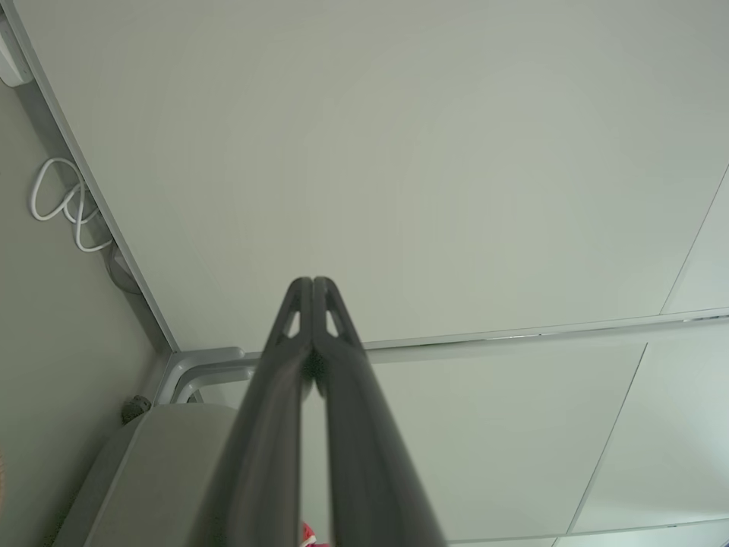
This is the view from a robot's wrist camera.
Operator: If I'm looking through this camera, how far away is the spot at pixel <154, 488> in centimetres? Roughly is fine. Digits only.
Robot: 55
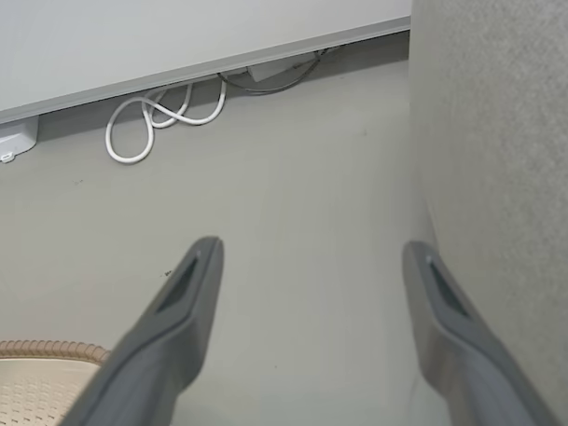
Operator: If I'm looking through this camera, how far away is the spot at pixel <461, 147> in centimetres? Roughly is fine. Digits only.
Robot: 23
